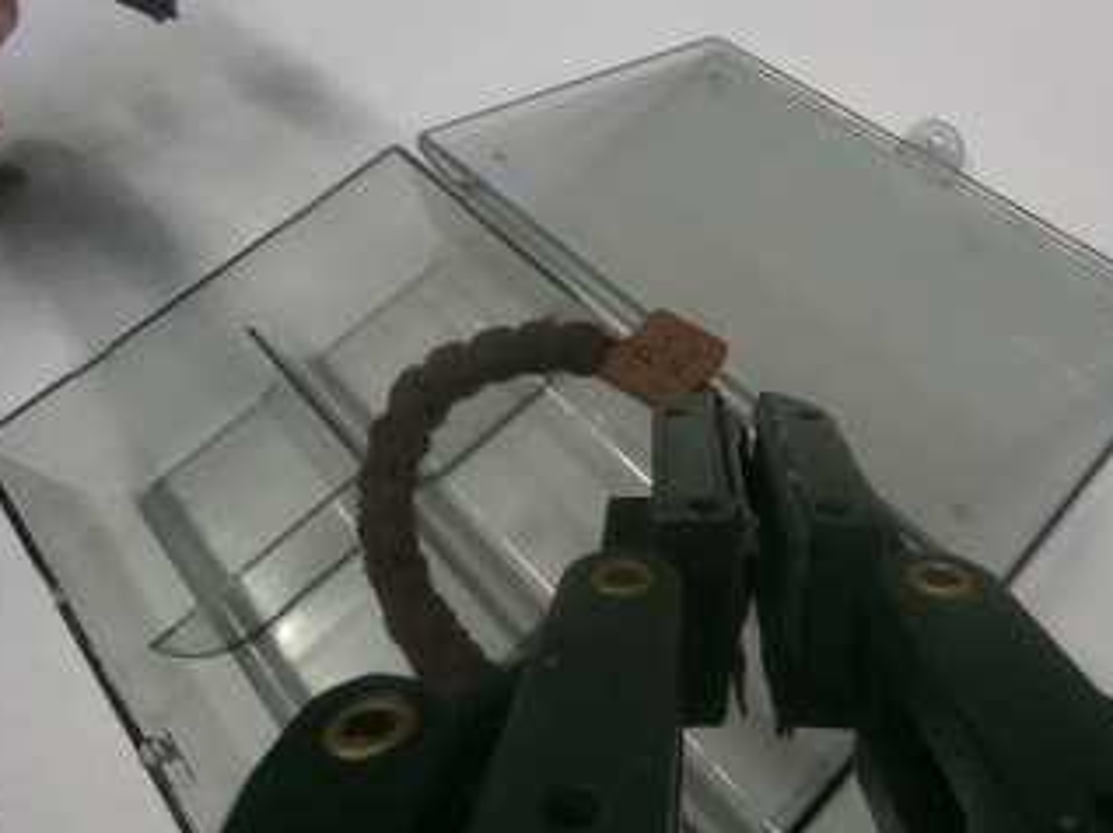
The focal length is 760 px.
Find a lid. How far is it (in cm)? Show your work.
Position in the image: (705, 194)
Opposite edges: (509, 105), (1106, 450)
Size in the image = √((1106 - 509)² + (450 - 105)²) = 690 px
True size ≈ 21.9 cm
Depth = focal length · true size / size in the image = 760 · 21.9 / 690 = 24.1 cm
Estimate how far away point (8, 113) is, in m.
0.30
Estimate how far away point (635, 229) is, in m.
0.24
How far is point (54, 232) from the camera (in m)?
0.26
